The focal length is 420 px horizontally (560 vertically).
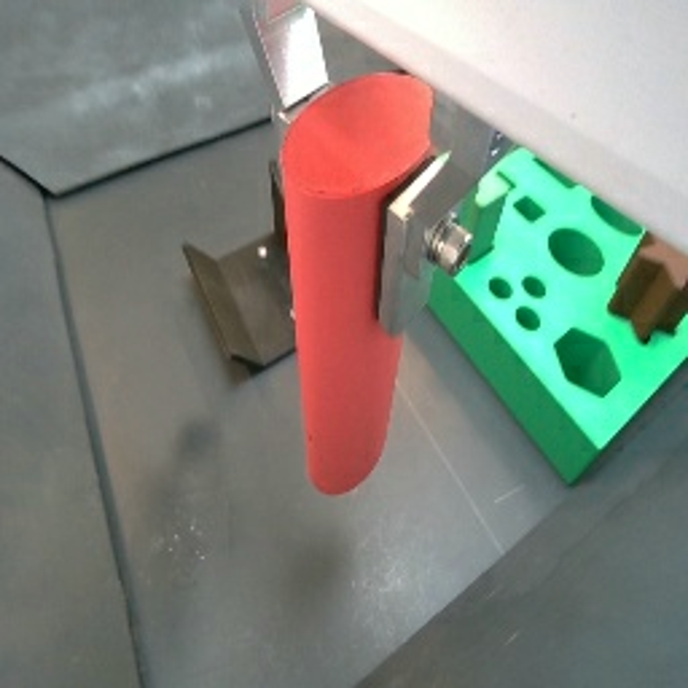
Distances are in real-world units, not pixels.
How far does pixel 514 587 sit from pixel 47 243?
501 millimetres

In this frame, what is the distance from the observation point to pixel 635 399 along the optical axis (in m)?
0.321

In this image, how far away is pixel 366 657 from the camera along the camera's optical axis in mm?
281

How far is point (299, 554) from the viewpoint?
0.312m

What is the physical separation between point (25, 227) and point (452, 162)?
48.5 centimetres

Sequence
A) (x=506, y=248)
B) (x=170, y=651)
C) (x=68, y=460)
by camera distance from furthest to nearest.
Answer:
(x=506, y=248) → (x=68, y=460) → (x=170, y=651)

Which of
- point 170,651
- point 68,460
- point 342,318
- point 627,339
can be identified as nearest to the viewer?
point 342,318

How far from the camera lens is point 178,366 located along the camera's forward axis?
0.388m

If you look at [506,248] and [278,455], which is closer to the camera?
[278,455]

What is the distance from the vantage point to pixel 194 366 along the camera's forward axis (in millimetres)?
388

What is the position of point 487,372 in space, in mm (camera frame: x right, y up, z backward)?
(138, -19, -380)

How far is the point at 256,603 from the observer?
296 millimetres

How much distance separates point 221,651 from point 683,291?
0.398 meters

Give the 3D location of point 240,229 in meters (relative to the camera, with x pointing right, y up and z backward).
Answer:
(-0.109, 0.097, -0.476)

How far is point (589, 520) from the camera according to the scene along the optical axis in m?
0.297

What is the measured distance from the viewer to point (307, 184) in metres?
0.111

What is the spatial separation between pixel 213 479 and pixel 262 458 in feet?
0.132

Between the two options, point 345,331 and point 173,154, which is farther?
point 173,154

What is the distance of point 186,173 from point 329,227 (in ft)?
1.532

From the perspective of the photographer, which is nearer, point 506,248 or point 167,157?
point 506,248

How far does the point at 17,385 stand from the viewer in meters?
0.322

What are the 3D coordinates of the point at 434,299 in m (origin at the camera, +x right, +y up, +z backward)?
(0.097, 0.033, -0.416)

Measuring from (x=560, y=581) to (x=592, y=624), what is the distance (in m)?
0.033
